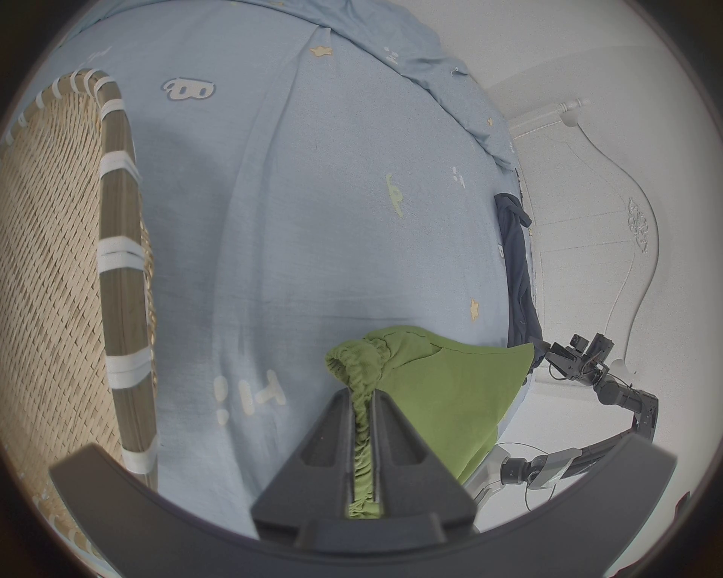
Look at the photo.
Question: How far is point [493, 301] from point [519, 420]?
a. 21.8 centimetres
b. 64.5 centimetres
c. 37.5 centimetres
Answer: b

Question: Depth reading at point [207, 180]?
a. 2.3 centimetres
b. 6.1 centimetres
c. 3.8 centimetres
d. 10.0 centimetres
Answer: d

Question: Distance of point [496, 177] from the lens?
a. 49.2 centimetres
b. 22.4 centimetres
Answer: a

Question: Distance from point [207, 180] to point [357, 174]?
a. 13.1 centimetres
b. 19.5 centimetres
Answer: a

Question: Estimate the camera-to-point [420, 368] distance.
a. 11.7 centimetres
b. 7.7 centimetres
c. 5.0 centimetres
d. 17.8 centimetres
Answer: d

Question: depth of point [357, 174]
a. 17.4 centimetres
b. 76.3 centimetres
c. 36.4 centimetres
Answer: a

